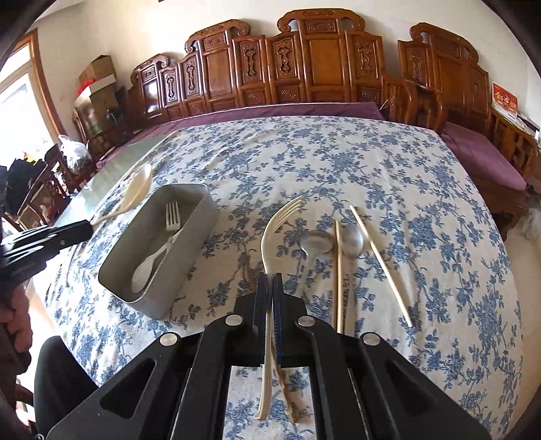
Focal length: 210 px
Prompt: Along the viewing direction, how far away is the carved wooden bench @ (304, 64)?
Response: 93.4 centimetres

Prompt: What depth does the camera see the point at (279, 400) at?
Response: 15.1 centimetres

Prompt: Point to a light chopstick.
Response: (382, 265)

Prompt: Q: distance between the point at (302, 81) and the point at (192, 231)?
Response: 118.3 centimetres

Prompt: Find a white spoon and give the pixel.
Response: (146, 267)

